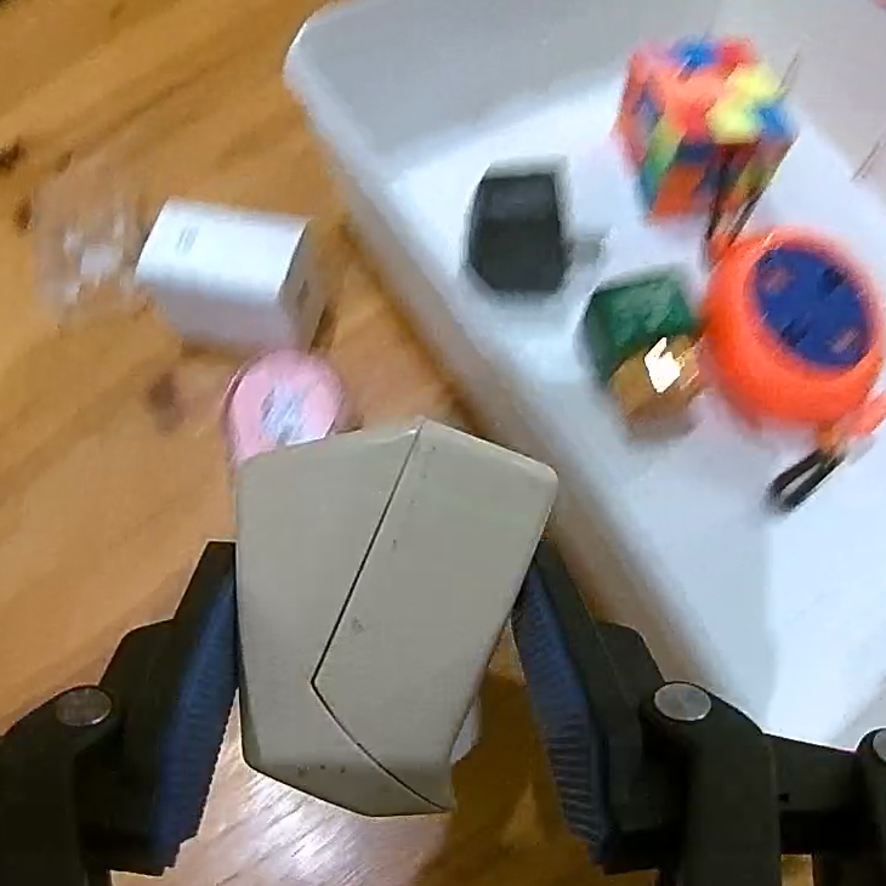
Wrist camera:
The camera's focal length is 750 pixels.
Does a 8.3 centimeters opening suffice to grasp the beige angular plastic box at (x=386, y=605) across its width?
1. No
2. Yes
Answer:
2
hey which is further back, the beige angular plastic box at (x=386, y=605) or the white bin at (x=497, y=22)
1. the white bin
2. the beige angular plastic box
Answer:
1
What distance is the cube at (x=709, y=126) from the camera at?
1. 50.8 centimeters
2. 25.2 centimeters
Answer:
2
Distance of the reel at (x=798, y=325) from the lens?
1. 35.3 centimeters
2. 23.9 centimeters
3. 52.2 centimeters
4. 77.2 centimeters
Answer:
2
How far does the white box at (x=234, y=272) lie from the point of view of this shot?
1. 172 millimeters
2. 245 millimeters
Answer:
2
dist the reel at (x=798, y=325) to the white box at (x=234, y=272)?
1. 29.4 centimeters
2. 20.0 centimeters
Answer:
2
